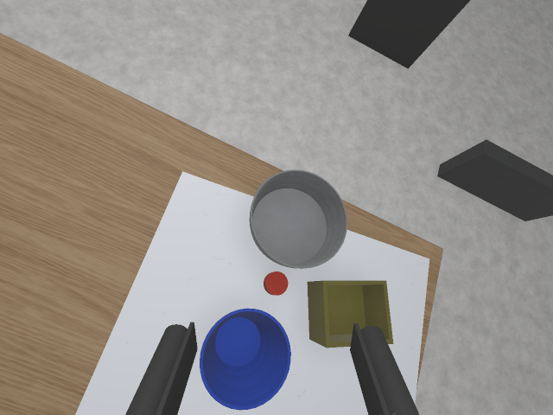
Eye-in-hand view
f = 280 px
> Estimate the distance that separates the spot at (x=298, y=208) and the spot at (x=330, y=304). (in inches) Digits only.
5.7
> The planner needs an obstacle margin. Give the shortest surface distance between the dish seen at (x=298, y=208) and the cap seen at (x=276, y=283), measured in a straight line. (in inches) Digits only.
0.4
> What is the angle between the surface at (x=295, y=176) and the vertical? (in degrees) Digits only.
6
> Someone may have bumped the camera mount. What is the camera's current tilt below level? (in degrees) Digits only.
70
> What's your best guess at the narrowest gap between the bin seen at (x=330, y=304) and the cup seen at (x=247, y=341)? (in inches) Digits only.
2.2
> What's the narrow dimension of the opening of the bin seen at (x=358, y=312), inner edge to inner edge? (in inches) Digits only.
2.6
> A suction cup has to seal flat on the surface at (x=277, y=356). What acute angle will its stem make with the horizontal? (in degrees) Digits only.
9
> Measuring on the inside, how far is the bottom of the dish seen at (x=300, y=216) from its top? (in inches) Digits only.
2.0
